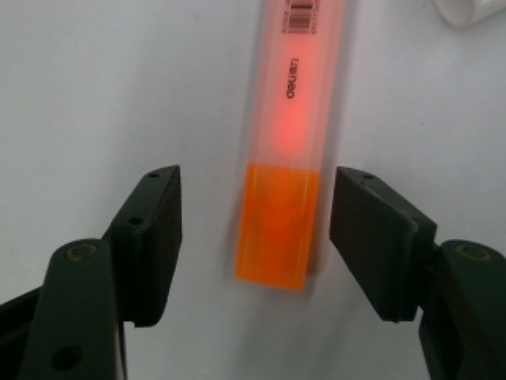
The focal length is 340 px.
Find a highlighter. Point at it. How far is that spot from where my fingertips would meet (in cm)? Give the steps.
Where the fingertips would meet: pixel (266, 196), depth ≈ 11.2 cm
Highlighter: pixel (288, 149), depth ≈ 11.1 cm
Ahead = object depth - fingertip depth = 11.1 - 11.2 = -0.1 cm
Right of the fingertips ≈ 0.7 cm
Down from the fingertips ≈ -1.5 cm
Total distance = sqrt(ahead^2 + right^2 + down^2) = sqrt((-0.1)^2 + 0.7^2 + (-1.5)^2) = 1.7 cm
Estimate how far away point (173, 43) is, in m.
0.13
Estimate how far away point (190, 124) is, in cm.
13.2
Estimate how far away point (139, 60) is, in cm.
13.5
